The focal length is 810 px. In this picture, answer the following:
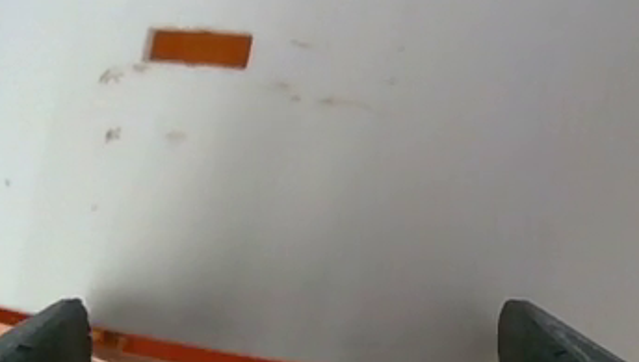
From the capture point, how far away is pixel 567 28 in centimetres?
16.5

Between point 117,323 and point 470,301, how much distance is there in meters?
0.07

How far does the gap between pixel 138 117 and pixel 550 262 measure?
0.09m

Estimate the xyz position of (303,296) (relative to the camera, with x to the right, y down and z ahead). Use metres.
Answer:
(-0.003, 0.021, 0.146)

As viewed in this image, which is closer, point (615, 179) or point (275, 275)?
point (275, 275)

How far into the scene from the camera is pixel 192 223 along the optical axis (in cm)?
14.9

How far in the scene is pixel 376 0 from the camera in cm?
15.5

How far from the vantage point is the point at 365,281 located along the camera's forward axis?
5.82 inches

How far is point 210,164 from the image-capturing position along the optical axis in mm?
151

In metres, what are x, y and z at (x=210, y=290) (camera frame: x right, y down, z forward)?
(-0.020, 0.020, 0.147)

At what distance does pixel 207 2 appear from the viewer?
15.7cm

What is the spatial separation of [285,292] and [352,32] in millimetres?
51

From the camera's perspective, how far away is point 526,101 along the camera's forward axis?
160 mm

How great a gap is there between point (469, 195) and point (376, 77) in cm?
2.9

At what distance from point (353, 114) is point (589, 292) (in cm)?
6.2

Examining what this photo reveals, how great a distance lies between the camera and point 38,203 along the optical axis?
0.523 feet

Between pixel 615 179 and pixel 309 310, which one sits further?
pixel 615 179

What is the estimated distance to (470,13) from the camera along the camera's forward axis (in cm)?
15.8

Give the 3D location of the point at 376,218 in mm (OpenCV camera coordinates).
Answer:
(11, 7, 150)

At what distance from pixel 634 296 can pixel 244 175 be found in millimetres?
90

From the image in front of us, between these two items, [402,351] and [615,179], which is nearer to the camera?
[402,351]
